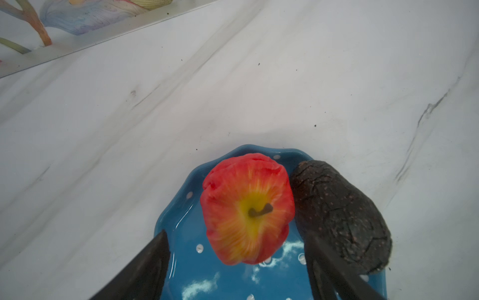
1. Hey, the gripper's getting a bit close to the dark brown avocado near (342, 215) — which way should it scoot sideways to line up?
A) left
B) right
B)
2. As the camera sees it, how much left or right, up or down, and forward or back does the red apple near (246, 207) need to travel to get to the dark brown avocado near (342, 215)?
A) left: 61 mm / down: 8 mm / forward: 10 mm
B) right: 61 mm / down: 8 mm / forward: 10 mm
B)
